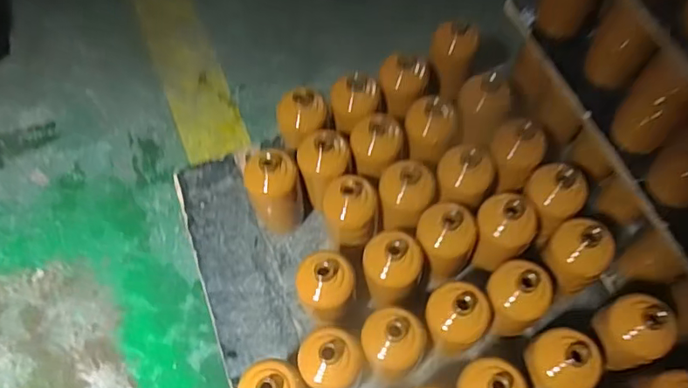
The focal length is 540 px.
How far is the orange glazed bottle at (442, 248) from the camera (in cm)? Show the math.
Edge pixels: (438, 202), (438, 284)
Physical size ≈ 12.2 cm
Size in pixels = 284 − 202 = 82 px
Distance = focal length × physical size / size in pixels = 540 × 12.2 / 82 = 80.3 cm
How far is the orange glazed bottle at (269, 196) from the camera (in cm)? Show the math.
Edge pixels: (265, 148), (282, 233)
Physical size ≈ 13.9 cm
Size in pixels = √((282 − 265)² + (233 − 148)²) = 87 px
Distance = focal length × physical size / size in pixels = 540 × 13.9 / 87 = 86.3 cm
